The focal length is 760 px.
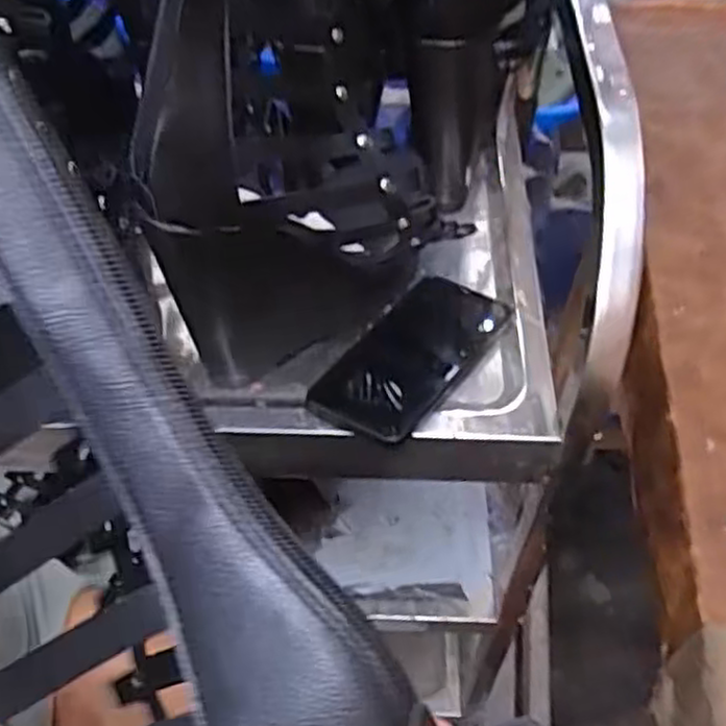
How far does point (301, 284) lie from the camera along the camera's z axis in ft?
1.82

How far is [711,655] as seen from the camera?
0.42m

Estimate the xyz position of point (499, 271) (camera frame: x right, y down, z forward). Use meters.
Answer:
(0.106, -0.061, 0.615)

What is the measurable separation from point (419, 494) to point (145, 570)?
0.63 metres

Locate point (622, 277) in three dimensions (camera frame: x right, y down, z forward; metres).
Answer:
(0.155, -0.043, 0.472)

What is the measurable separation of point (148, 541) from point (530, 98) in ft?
2.36

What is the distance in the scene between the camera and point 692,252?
0.68 m

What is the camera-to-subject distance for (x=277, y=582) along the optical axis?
16.4 centimetres

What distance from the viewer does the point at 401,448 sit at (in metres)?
0.50

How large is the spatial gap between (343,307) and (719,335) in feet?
0.98

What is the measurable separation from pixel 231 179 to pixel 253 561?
29.5 cm

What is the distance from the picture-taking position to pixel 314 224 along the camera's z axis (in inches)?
17.68

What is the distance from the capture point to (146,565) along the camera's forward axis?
0.17m

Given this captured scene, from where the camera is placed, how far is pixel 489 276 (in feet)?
2.02

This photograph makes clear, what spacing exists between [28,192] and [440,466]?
385 mm

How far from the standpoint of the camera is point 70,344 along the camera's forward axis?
17.1cm

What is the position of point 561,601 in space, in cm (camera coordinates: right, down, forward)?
(32.9, 40.3, 119.5)
